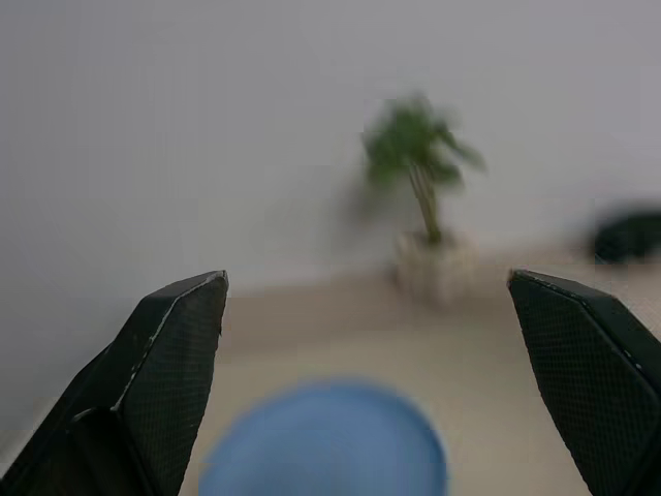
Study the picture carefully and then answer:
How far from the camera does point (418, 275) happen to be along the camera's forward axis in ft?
1.899

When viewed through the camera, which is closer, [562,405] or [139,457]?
[139,457]

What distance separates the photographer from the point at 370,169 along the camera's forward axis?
54.5 cm

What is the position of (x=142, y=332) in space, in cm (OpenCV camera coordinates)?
(-3.1, 1.4, 6.7)

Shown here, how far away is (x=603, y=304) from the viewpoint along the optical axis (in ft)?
0.241

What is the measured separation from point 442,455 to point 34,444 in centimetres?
32.7

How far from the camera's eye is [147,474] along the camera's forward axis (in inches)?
2.43

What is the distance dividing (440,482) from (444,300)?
28.6 centimetres

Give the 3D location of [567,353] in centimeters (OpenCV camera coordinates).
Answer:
(4.6, 2.0, 7.8)

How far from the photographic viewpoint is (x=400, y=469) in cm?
32.1

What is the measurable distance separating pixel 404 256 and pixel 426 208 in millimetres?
76

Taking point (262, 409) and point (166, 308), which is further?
point (262, 409)

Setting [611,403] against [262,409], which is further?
[262,409]

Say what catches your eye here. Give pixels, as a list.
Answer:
- blue plate (325, 439)

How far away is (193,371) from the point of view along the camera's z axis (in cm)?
7.9

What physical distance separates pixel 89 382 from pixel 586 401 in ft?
0.273

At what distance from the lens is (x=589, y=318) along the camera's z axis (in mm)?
72

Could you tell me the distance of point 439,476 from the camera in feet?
1.009
